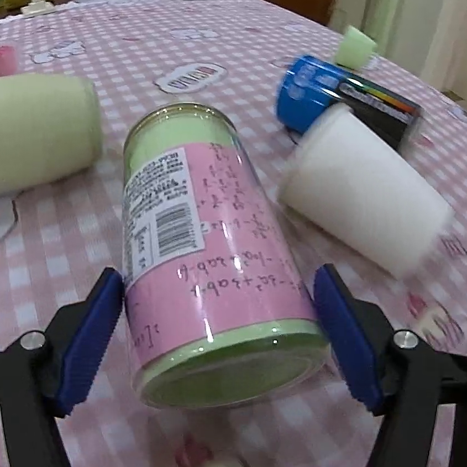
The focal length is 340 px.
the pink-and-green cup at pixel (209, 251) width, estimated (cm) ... 6
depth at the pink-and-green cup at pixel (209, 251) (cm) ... 10
